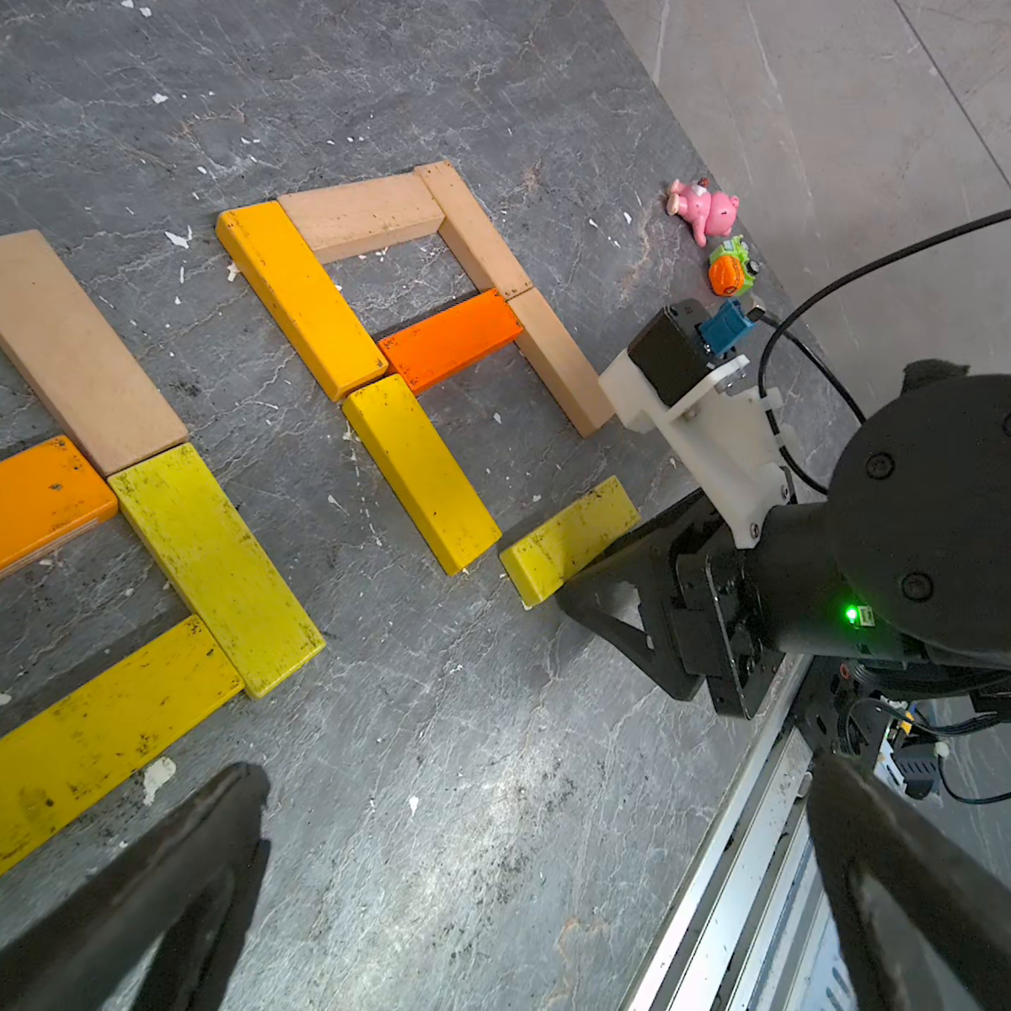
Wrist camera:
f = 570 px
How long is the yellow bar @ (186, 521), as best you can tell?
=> Roughly 3.5 inches at its longest.
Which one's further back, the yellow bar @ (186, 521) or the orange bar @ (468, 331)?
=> The farther one is the orange bar.
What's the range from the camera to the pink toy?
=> It's about 19.7 inches away.
